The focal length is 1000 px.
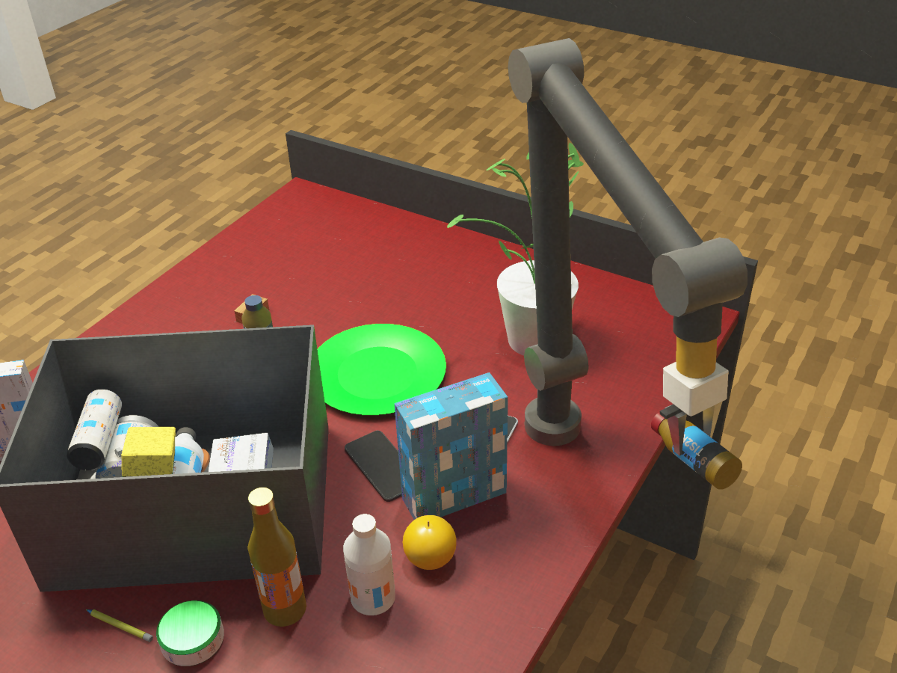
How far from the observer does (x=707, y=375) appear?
45.19 inches

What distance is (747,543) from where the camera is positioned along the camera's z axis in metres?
2.37

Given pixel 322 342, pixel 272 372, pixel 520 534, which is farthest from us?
pixel 322 342

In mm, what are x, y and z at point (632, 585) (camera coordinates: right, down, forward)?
(423, 571, 2287)

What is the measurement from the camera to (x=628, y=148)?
119.2 cm

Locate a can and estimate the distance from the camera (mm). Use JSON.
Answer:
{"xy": [190, 632], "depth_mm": 1320}

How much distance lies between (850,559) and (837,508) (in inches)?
6.21

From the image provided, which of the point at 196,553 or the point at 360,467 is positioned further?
the point at 360,467

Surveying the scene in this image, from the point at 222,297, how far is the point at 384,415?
18.81 inches

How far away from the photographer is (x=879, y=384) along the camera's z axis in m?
2.79

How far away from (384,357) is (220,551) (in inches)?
20.67

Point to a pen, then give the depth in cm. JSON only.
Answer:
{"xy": [120, 625], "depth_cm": 136.3}

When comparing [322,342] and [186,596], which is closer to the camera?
[186,596]

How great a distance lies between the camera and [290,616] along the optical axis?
4.449 ft

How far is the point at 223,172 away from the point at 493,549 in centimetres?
269.2

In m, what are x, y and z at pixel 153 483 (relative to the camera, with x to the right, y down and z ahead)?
(-0.383, 0.191, 1.294)

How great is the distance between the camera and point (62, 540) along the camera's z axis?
1354mm

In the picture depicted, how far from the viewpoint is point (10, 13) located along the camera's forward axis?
402.0 cm

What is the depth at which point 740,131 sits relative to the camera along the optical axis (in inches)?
155.23
